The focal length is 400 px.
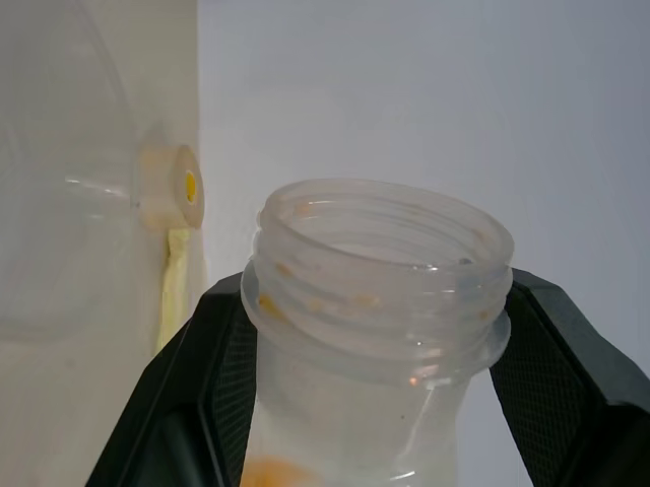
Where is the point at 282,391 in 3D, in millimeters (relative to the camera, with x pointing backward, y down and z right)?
(-81, 30, -7)

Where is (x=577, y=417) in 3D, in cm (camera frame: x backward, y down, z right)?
(-6.1, 2.7, 4.0)

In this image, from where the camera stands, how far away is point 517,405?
0.07 meters

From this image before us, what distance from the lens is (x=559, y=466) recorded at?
65 millimetres

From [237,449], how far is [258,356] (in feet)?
0.06

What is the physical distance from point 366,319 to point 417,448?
4.4 centimetres

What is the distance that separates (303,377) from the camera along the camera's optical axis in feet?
0.24

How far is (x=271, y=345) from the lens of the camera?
74 millimetres

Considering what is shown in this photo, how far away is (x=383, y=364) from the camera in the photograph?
2.68 inches

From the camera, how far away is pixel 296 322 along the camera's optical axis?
2.79 inches

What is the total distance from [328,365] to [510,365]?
36mm

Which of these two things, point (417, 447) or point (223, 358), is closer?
point (223, 358)

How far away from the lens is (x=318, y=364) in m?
0.07

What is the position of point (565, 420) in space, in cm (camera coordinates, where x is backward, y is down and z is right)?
(-6.3, 2.8, 3.9)

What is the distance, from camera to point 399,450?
0.295ft

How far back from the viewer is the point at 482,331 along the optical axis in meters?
0.07

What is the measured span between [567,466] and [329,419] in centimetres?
4.2
